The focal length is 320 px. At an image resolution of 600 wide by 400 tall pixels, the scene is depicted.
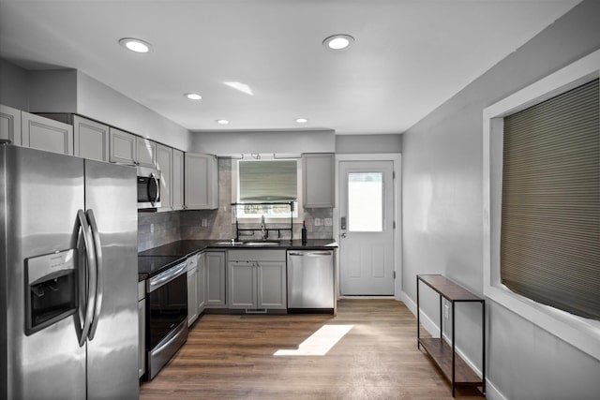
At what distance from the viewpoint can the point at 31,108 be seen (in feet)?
7.55

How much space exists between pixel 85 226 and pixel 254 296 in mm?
2907

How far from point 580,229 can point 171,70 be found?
273 cm

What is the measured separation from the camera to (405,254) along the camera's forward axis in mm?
4668

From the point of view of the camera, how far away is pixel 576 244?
1.68m

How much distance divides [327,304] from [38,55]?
3.72m

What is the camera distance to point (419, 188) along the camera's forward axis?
402 centimetres

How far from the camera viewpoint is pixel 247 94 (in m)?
2.89

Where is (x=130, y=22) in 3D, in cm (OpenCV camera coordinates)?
(-90, -94, 169)

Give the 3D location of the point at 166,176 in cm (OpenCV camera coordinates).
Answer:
(-155, -27, 371)

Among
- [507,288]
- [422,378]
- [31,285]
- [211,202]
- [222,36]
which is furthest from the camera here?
[211,202]

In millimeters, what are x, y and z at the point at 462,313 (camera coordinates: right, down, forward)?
(1436, 1001, 2818)

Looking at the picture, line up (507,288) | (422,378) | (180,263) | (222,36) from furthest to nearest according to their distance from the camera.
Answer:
(180,263)
(422,378)
(507,288)
(222,36)

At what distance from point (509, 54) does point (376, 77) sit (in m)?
0.88

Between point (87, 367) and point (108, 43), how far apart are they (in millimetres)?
1812

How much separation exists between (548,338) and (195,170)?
13.2 ft

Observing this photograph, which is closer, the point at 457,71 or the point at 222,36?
the point at 222,36

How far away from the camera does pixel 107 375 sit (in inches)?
68.1

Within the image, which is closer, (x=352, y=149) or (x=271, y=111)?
(x=271, y=111)

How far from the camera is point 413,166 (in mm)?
4246

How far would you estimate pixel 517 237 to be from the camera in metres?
2.16

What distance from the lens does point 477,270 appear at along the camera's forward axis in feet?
8.37

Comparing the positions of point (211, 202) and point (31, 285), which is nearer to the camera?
point (31, 285)
